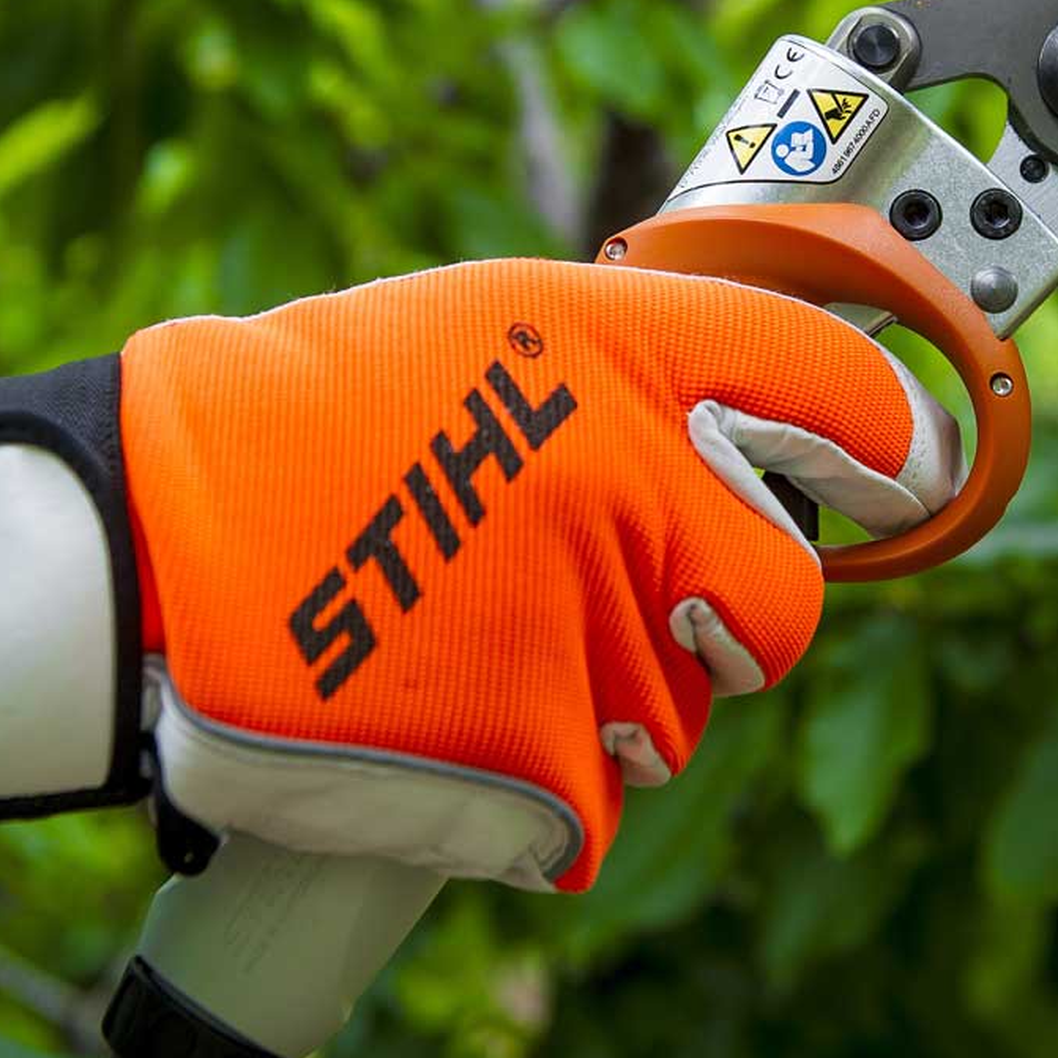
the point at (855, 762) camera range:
27.0 in.
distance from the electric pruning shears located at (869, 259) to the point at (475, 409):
2.8 in.
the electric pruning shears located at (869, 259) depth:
16.1 in.
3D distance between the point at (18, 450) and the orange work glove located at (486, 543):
2.8 in.
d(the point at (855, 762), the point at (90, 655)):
13.9 in.
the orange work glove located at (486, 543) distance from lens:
14.9 in.
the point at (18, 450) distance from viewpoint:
14.8 in.
